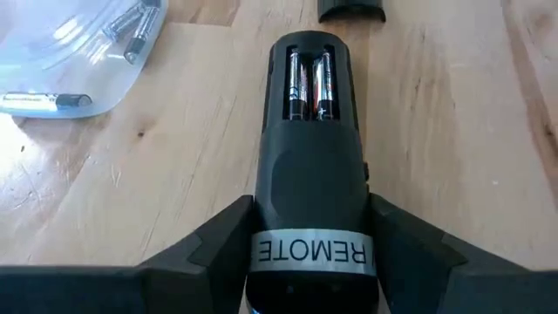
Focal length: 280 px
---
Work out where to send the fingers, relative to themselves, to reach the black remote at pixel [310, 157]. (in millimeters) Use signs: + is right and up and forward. [0, 22, -3]
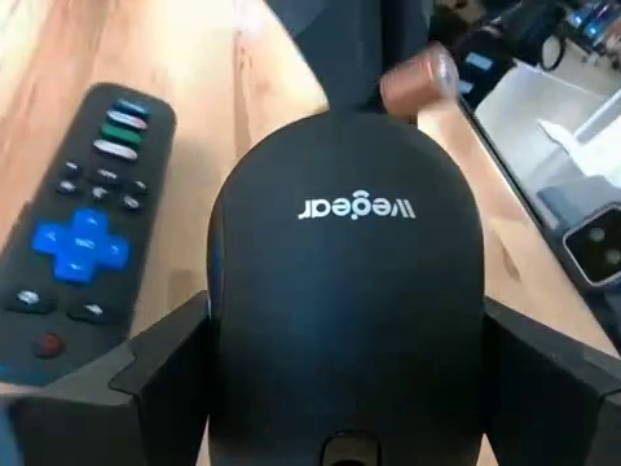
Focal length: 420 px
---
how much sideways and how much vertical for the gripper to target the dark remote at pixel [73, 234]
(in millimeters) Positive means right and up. [-85, 8]
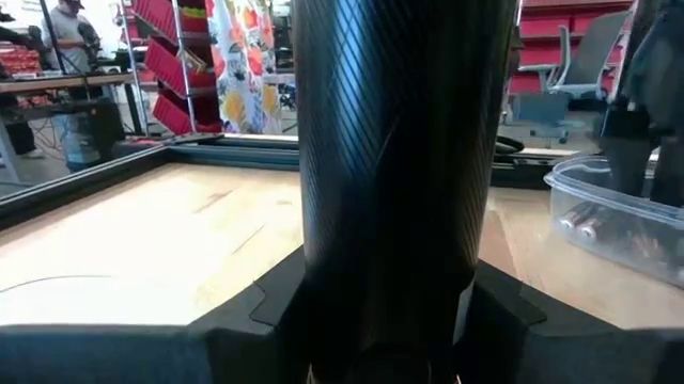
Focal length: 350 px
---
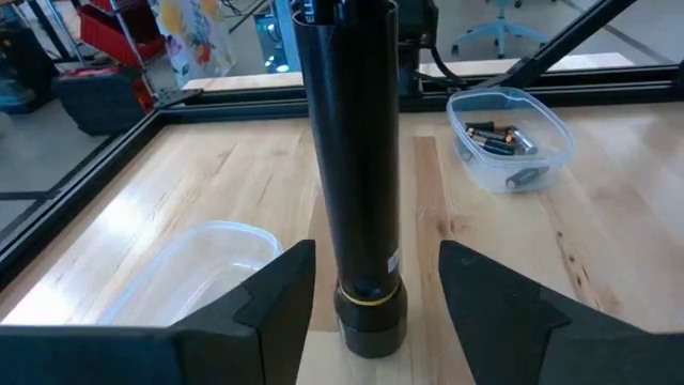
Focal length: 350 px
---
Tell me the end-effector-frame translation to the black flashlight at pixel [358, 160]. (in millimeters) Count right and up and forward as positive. [-4, 18, 49]
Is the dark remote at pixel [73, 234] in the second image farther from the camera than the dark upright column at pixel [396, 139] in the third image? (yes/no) yes
